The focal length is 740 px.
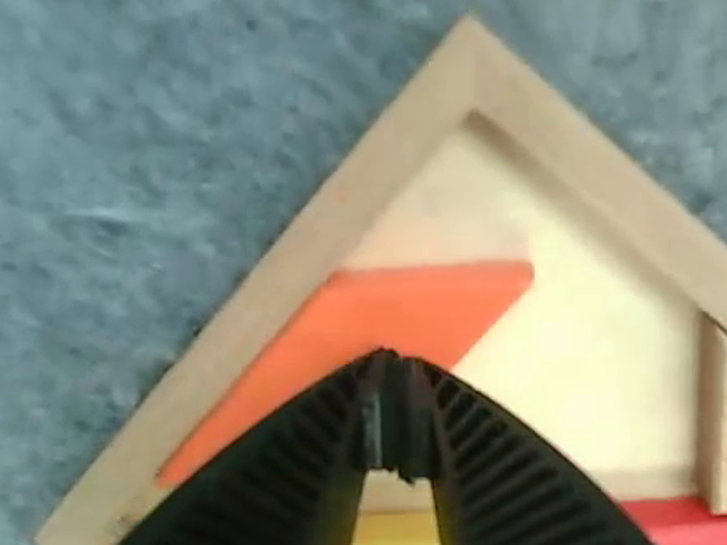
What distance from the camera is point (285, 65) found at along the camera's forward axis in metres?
0.12

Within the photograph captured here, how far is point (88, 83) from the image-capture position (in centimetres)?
12.3

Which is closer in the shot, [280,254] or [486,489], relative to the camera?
[486,489]

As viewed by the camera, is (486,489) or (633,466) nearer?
(486,489)

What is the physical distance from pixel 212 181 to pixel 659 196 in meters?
0.07

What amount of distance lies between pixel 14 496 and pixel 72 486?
0.46 inches

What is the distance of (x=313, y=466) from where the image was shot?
10.0 centimetres

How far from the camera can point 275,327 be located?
12.6 centimetres

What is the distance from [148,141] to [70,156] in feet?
0.04

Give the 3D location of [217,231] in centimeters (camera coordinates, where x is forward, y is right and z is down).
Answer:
(12.9, -2.4, -0.7)

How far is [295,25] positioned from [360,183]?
26 mm

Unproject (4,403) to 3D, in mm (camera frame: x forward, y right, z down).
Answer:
(146, -65, 23)

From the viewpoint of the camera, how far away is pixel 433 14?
113 mm

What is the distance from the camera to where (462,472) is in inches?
3.85

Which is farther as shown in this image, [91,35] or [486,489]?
[91,35]

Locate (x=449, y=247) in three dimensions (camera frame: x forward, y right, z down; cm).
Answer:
(12.3, 1.4, -0.4)

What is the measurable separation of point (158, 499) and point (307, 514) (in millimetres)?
59

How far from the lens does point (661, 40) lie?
0.11 meters

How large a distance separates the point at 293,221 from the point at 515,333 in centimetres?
4.2

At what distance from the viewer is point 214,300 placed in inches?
5.26

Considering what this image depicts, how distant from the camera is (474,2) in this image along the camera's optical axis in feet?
0.37
